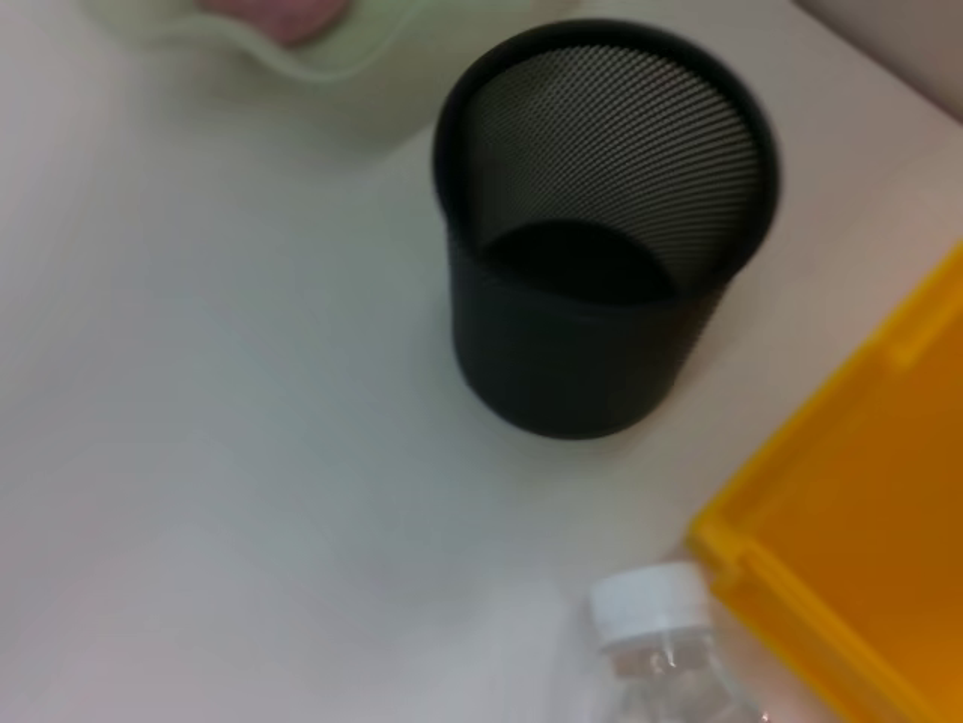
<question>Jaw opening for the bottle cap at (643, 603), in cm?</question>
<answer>1.6 centimeters</answer>
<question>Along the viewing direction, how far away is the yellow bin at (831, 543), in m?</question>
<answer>0.284 meters</answer>
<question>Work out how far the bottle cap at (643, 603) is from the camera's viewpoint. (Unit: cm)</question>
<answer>23.6 centimeters</answer>
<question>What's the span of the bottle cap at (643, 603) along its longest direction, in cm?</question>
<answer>3.1 centimeters</answer>
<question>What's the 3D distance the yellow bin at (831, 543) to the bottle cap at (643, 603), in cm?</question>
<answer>8.2 centimeters</answer>
